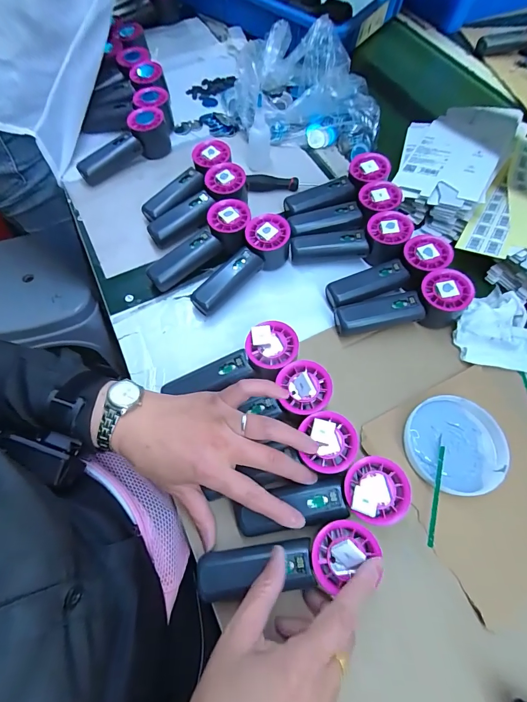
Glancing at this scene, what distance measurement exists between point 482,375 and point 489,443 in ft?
0.272

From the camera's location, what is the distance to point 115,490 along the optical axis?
1.194ft

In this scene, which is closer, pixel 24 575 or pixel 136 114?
pixel 24 575

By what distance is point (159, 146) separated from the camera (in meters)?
0.585

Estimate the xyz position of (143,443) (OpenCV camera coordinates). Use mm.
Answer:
(-102, 79, 297)

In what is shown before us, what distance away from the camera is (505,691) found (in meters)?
0.290

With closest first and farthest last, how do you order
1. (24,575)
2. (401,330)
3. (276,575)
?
(24,575) → (276,575) → (401,330)

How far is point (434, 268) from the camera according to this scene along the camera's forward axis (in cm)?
42.5

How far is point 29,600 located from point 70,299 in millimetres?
728

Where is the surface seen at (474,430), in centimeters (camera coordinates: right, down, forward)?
(22.9, 8.7, 38.0)

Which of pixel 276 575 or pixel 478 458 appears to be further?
pixel 478 458

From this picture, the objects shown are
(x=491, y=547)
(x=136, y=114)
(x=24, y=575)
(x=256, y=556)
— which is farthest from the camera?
(x=136, y=114)

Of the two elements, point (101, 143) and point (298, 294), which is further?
point (101, 143)

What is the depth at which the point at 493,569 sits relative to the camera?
0.329 metres

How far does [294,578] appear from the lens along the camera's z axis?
0.295 meters

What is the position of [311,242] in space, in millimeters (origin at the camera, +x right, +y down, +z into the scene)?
(65, -147, 472)

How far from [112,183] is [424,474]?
602mm

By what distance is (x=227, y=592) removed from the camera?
0.295 meters

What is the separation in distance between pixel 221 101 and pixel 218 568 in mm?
747

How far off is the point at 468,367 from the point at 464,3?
2.999 feet

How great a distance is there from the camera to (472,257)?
484 mm

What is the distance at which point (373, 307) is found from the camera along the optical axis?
0.422 meters

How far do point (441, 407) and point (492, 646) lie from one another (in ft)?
0.694
